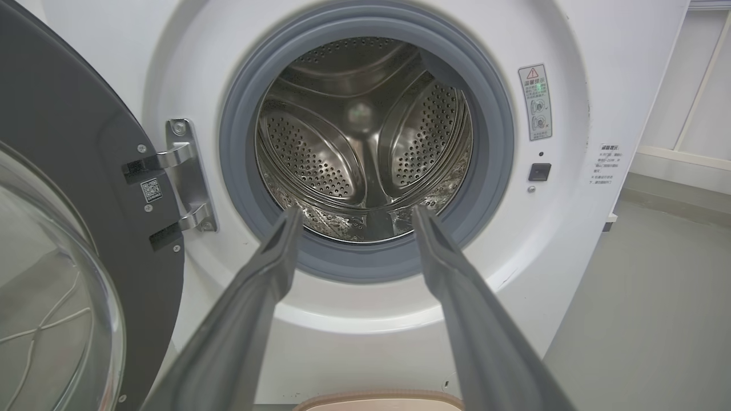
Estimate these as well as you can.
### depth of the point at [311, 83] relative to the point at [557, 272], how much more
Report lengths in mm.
250 millimetres

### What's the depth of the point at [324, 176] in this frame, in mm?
748 millimetres

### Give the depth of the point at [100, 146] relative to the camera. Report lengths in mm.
227 millimetres

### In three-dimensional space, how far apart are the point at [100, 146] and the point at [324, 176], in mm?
534 millimetres

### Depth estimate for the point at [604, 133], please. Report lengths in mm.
296 millimetres

